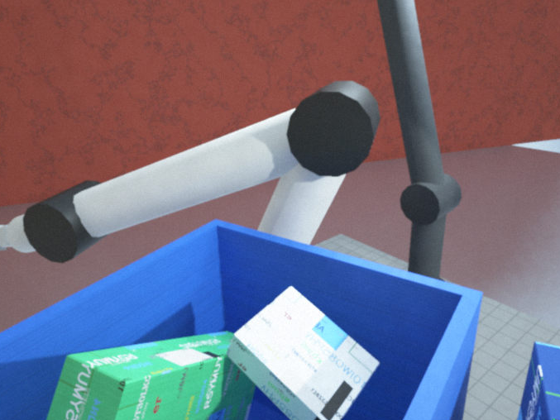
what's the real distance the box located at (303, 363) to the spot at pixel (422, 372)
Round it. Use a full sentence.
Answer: Going straight from the box located at (303, 363) to the spot at pixel (422, 372) covers 12 centimetres.
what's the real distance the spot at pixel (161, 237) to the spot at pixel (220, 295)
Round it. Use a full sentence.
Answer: Going straight from the spot at pixel (161, 237) to the spot at pixel (220, 295) covers 240 centimetres.
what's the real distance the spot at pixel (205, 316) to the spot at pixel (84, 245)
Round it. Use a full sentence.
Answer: Going straight from the spot at pixel (205, 316) to the spot at pixel (84, 245) covers 24 centimetres.
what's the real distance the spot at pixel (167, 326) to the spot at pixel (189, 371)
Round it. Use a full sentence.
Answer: Going straight from the spot at pixel (167, 326) to the spot at pixel (189, 371) covers 15 centimetres.
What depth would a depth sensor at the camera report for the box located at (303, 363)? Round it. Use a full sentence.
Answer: Looking through the camera, the box located at (303, 363) is about 30 centimetres away.
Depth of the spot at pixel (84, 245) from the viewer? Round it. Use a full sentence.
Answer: The z-distance from the camera to the spot at pixel (84, 245) is 58 centimetres.
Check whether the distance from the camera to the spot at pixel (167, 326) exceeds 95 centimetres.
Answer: No
